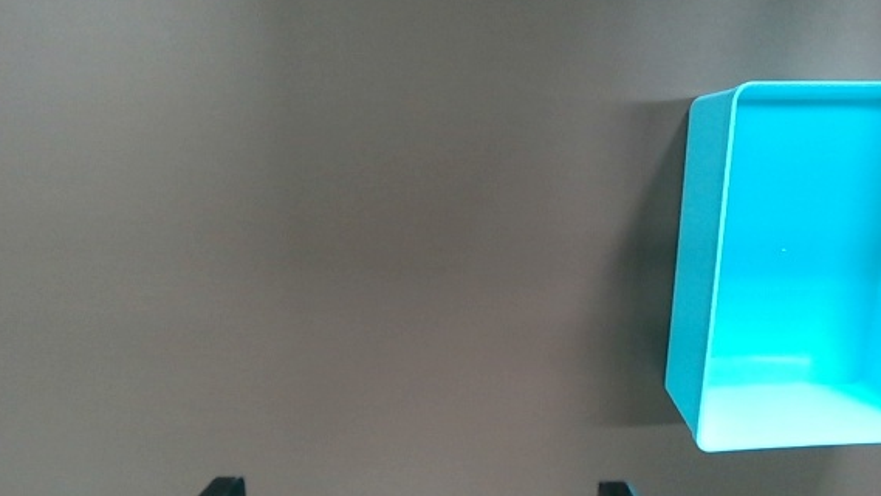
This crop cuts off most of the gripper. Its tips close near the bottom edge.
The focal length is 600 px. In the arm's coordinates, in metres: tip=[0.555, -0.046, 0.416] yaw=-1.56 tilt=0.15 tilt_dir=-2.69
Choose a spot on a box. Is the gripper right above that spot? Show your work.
Box: at (703, 292)
Going straight down, the gripper lands at: (422, 232)
Gap right in the image ≈ 0.243 m
Gap up in the image ≈ -0.045 m
Image right, in the arm's axes = (cos(yaw), sin(yaw)) = (cos(-1.56), sin(-1.56)) = (0.011, -1.000)
Image up, in the arm's axes = (-sin(yaw), cos(yaw)) = (1.000, 0.011)
Move = gap right · image right + gap up · image up = 0.243 · (0.011, -1.000) + (-0.045) · (1.000, 0.011) = (-0.042, -0.243) m
Goal = tip + move = (0.555, -0.046) + (-0.042, -0.243) = (0.513, -0.289) m
Distance to move = √((-0.042)² + (-0.243)²) = 0.247 m
Lined up (within 0.02 m)? 0.247 ≥ 0.02, so no
